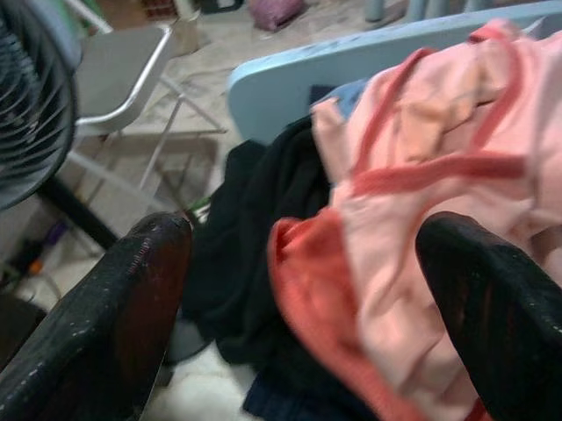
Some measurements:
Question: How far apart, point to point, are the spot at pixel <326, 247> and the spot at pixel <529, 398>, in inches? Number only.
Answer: 5.5

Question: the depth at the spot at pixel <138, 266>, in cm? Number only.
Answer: 6.9

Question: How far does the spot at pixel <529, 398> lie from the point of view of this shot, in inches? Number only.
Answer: 2.4

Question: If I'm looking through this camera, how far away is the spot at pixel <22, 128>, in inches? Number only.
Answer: 16.0

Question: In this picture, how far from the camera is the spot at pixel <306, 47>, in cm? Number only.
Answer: 36.4

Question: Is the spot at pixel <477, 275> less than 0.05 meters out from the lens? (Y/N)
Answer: N.

